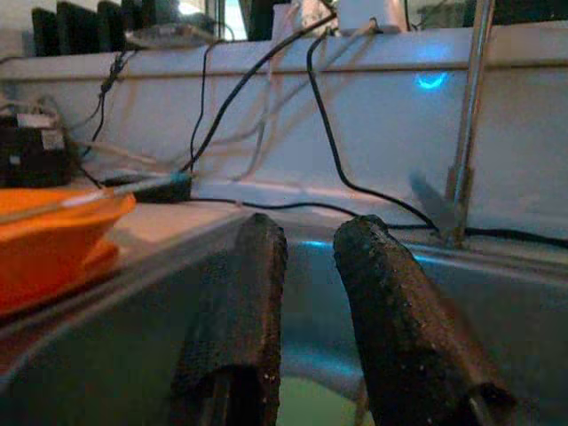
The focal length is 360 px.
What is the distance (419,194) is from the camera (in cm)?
37.5

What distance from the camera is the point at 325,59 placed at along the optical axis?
42.6 centimetres

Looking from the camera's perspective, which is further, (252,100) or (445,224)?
(252,100)

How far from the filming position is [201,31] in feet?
1.63

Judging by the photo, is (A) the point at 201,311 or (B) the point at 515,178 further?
(B) the point at 515,178

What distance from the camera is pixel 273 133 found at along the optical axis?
0.52 m

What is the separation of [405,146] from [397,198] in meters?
0.07

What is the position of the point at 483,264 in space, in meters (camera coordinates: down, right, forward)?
(0.056, 0.205, 0.364)

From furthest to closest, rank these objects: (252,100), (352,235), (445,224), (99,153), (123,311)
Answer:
(99,153) → (252,100) → (445,224) → (123,311) → (352,235)

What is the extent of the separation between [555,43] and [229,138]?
0.40m

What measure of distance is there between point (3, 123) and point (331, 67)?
588 millimetres

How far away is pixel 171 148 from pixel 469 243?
0.46 metres

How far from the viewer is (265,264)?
0.250 ft

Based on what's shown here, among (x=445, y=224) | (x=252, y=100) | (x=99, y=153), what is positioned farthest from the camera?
(x=99, y=153)

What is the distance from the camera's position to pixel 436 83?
1.332ft

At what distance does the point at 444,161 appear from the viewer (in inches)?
16.46

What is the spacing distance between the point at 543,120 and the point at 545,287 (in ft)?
0.58

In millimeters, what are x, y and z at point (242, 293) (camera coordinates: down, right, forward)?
(15, -7, 66)

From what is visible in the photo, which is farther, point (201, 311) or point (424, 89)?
point (424, 89)

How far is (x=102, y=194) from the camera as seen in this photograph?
0.31 meters

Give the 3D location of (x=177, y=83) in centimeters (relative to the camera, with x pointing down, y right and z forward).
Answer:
(-19.6, -16.6, 55.5)

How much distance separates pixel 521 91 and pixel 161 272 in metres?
0.41

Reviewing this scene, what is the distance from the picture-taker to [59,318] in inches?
9.59
